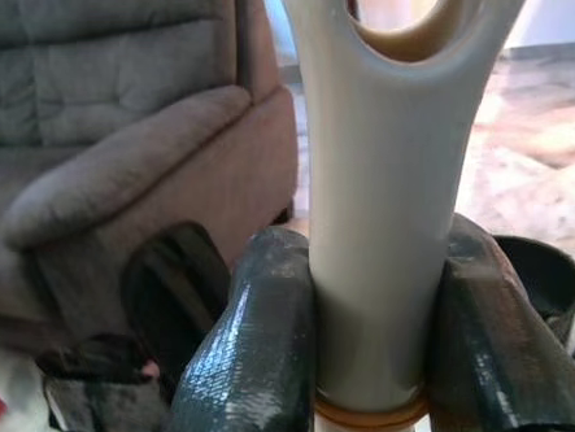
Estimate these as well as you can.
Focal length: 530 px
I need the actual distance from the spot at pixel (423,135) to the spot at pixel (287,236), not the on-screen one. Use centimetres.
Answer:
3.7 centimeters
The upright broom handle near (384,148) — depth in centimetres?
Answer:
6.3 centimeters
Quick check: how far is the upright broom handle near (384,148) from the spot at pixel (456,65) in centimetres?
Answer:
1.2 centimeters
Find the distance between the spot at pixel (73,419) and the spot at pixel (573,270). Use centimetres.
Answer:
99.3 centimeters
Could you estimate how far the spot at pixel (573,270) is from the camera in centimetres?
Answer:
91.2 centimeters
How far is the spot at pixel (73,419) from where the picture was taken in centimetres?
Answer:
106.5 centimeters
farther from camera: the spot at pixel (423,135) or the spot at pixel (287,236)?
Answer:
the spot at pixel (287,236)
